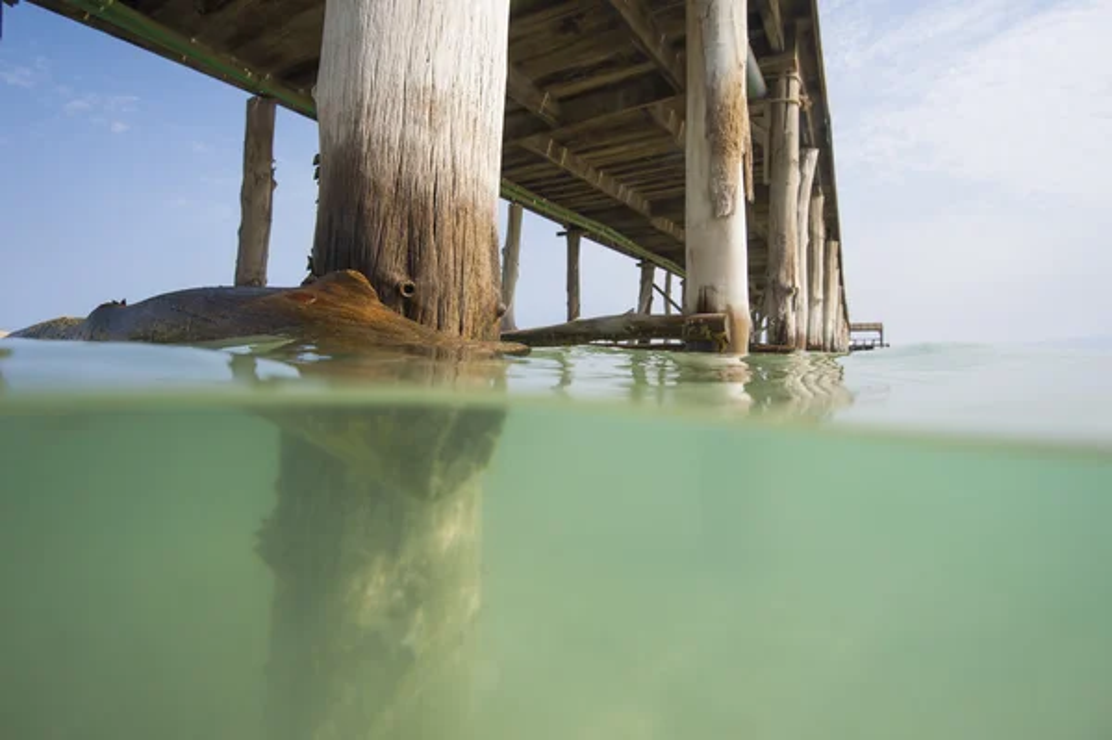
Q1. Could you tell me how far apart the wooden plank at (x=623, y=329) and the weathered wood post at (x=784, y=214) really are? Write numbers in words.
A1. Seven feet

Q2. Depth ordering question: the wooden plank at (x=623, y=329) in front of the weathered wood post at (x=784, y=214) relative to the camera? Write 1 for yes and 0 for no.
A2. 1

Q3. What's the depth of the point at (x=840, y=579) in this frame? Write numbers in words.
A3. Five feet

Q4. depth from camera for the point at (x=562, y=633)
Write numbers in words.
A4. Four feet

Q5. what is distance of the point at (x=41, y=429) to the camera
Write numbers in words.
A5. Five feet

